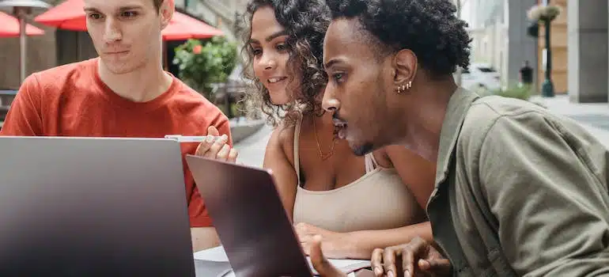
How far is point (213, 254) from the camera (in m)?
1.684
